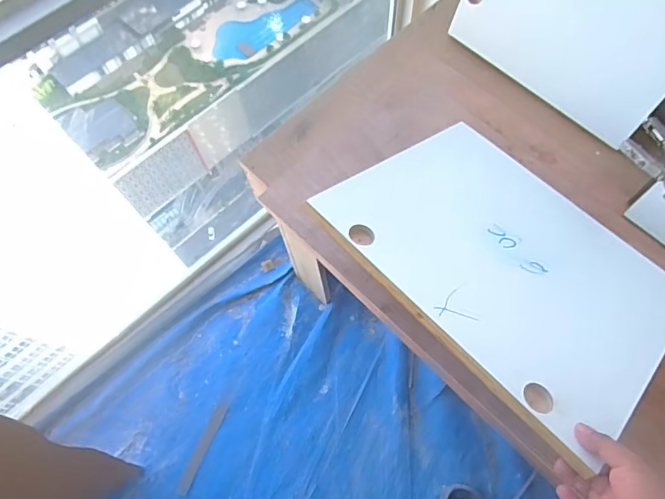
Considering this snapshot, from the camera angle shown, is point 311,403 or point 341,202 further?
point 311,403

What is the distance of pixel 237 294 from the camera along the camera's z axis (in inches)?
57.40

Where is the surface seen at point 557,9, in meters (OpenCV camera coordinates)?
(0.383, -0.408, 0.815)

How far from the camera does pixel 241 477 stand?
1.25 m

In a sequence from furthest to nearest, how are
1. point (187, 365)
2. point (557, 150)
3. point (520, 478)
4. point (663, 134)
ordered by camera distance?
point (187, 365)
point (520, 478)
point (557, 150)
point (663, 134)

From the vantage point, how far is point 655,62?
0.74 metres

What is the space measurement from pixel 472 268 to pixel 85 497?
118.2 cm

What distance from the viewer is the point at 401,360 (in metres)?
1.33

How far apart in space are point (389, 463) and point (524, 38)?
3.405ft

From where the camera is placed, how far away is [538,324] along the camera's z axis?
0.62 meters

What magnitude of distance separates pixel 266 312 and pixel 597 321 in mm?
974

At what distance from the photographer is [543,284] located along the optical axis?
0.66m

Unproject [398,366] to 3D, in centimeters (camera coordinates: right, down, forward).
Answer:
(18.4, 32.5, 132.7)

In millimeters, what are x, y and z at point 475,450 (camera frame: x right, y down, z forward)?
(376, 530, 1256)

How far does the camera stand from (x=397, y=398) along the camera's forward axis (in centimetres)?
130.4

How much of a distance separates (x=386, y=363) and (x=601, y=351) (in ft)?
2.58

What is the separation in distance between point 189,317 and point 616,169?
114.9cm

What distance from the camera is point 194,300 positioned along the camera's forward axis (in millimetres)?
1448

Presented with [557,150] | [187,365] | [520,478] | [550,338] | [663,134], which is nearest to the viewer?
[550,338]

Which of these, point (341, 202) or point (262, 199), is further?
point (262, 199)

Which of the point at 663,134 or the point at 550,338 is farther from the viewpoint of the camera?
the point at 663,134

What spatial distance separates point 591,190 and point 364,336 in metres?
0.75

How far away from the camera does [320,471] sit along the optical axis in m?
1.25
